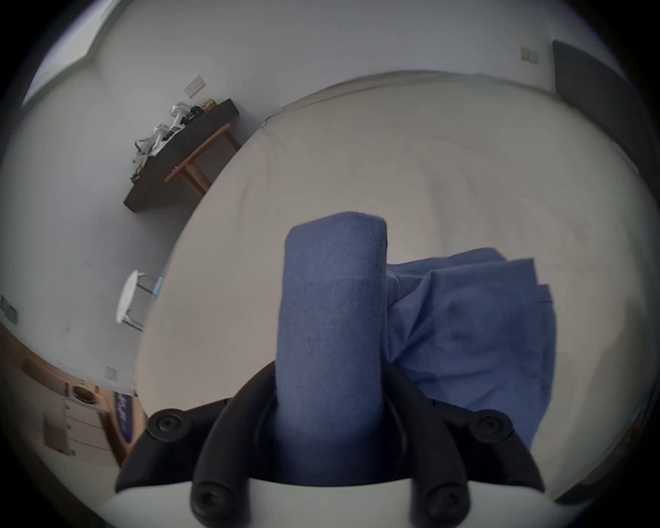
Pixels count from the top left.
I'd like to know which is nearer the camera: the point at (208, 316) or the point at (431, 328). the point at (431, 328)
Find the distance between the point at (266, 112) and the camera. I'd estimate 976 mm.
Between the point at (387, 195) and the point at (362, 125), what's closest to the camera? The nearer one is the point at (387, 195).
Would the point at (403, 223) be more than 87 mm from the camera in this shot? Yes.
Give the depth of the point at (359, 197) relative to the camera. Approximately 250 mm.
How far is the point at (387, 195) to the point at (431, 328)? About 172 mm.
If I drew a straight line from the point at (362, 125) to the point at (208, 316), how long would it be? Best guess: 494 mm.
